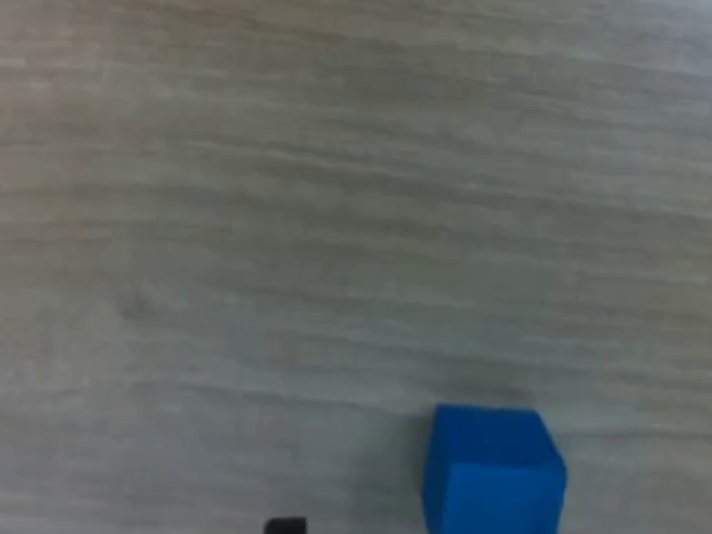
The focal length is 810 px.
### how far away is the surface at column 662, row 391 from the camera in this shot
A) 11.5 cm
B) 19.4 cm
B) 19.4 cm

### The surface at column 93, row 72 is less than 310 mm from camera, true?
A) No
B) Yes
B) Yes

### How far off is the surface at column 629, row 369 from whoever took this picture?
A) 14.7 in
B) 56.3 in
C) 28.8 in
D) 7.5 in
D) 7.5 in

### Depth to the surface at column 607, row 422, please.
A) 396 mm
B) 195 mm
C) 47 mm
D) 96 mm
B) 195 mm

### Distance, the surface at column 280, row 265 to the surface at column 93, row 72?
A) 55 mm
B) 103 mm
A) 55 mm

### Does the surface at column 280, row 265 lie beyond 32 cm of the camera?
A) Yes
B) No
B) No

